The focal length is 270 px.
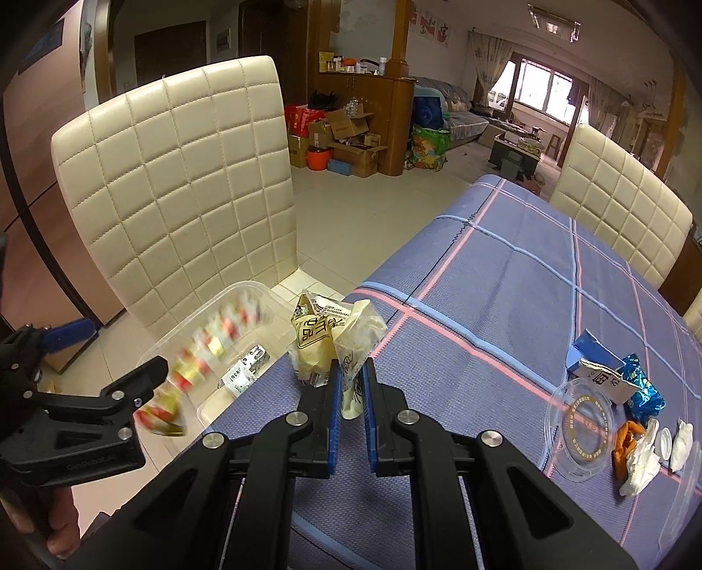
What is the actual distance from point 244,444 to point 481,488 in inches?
2.66

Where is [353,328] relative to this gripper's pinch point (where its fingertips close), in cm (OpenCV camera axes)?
(0.0, -2.2, -0.4)

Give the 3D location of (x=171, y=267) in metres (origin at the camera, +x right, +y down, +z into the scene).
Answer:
(-0.301, -0.051, 0.380)

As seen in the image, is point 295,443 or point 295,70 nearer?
point 295,443

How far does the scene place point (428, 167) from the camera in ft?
7.535

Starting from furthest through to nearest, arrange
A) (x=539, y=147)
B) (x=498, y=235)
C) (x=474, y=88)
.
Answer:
(x=474, y=88), (x=539, y=147), (x=498, y=235)

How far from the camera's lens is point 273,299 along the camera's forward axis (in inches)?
15.76

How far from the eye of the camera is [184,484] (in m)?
0.046

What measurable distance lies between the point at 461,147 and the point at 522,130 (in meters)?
1.776

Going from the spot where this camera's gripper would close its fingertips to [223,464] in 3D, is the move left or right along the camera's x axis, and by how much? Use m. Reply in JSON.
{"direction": "left", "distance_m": 0.035}

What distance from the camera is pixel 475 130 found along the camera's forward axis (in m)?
3.130

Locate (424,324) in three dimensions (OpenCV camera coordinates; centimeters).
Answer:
(5.6, 2.0, 19.8)

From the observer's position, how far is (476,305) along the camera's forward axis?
0.214 m

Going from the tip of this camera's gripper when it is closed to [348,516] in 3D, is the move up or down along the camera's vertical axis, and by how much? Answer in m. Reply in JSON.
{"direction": "down", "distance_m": 0.082}

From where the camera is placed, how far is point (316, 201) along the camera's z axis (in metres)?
1.779

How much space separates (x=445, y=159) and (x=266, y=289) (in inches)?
112.72

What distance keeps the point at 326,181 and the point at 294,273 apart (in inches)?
62.66

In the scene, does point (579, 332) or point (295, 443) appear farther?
point (579, 332)

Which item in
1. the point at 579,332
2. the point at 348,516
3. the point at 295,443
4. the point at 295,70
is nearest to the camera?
the point at 295,443

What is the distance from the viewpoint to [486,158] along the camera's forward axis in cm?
290.9

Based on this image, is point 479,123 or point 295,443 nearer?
point 295,443

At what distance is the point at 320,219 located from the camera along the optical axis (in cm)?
164.2

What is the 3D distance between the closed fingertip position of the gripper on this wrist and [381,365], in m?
0.051

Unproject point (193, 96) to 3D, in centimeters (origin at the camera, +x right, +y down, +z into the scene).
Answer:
(-23.3, -29.8, 26.4)

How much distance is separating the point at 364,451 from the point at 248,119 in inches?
18.45

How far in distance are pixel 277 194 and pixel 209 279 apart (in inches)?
8.15

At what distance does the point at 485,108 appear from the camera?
397.2cm
